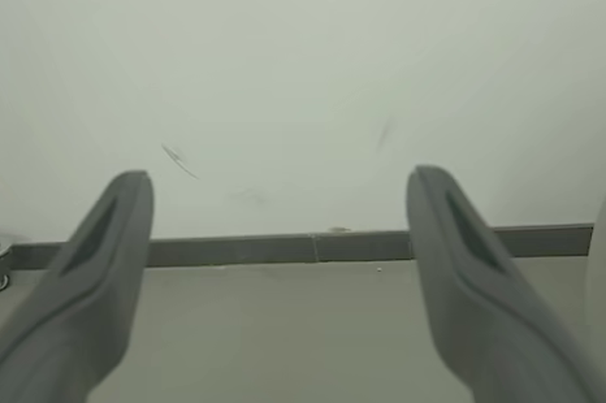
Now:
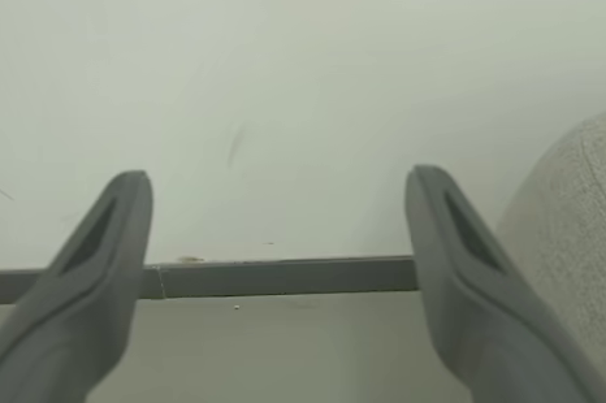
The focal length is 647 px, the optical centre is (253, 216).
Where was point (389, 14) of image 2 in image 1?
[519, 21]
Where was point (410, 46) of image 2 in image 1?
[537, 45]
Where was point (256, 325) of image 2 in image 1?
[398, 284]
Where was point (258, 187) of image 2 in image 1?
[402, 167]
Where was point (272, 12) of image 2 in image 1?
[420, 23]
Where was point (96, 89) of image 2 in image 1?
[273, 89]
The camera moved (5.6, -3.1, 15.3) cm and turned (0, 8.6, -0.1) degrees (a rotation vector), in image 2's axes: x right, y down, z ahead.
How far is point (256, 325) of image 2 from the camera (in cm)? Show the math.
Match in image 1: (398, 284)
Lens distortion: small
Corrected for the turn = (398, 284) rotated by (0, -8.6, 0.1) degrees = (298, 283)
Disparity in x = 298 - 256 = 42 px
Pixels from centre = 298 - 253 = 45 px
Depth = (focal length · move right - pixels from centre · move ahead) / disparity = (647 · 5.6 - 45 · 15.3) / 42 = (3623.2 - 688.5) / 42 = 2934.7 / 42 = 69.9 cm
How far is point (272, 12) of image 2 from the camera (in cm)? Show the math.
Match in image 1: (420, 23)
Lens distortion: small
Corrected for the turn = (420, 23) rotated by (0, -8.6, 0.1) degrees = (320, 28)
Disparity in x = 320 - 272 = 48 px
Pixels from centre = 320 - 253 = 67 px
Depth = (focal length · move right - pixels from centre · move ahead) / disparity = (647 · 5.6 - 67 · 15.3) / 48 = (3623.2 - 1025.1) / 48 = 2598.1 / 48 = 54.1 cm
